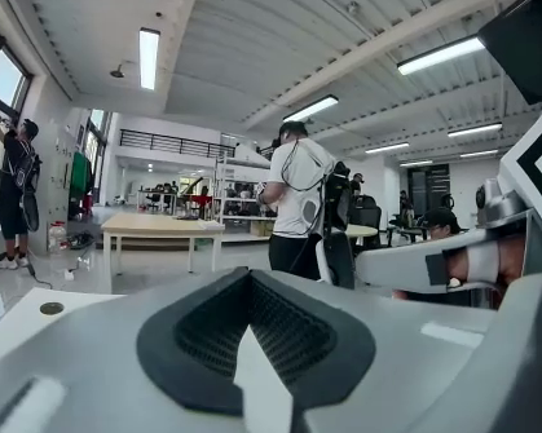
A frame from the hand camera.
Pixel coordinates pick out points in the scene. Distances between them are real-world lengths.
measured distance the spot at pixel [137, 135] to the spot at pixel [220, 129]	2.2 m
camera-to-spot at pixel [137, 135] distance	3.9 m
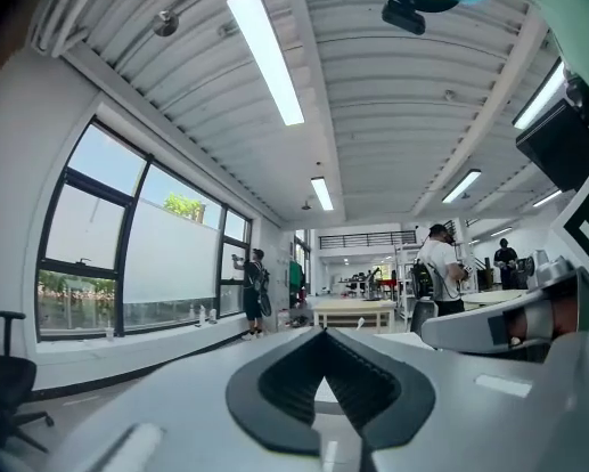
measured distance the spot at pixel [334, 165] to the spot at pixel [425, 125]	1.3 m
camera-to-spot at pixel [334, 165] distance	2.3 m
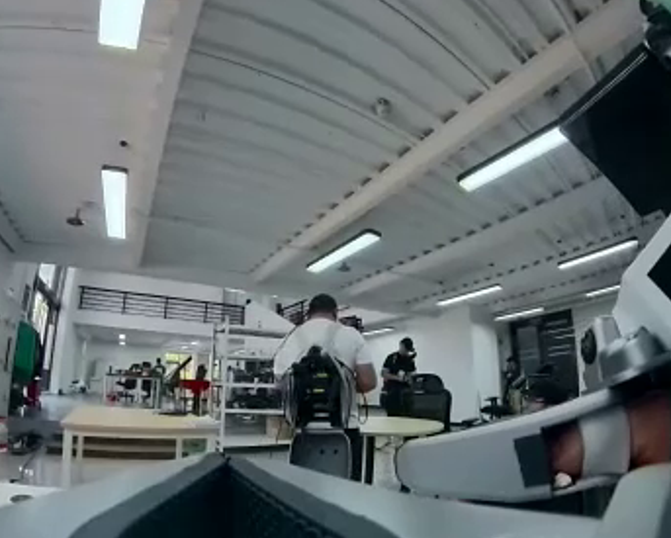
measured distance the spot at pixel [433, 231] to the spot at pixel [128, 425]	3.9 m
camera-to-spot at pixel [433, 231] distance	4.0 m
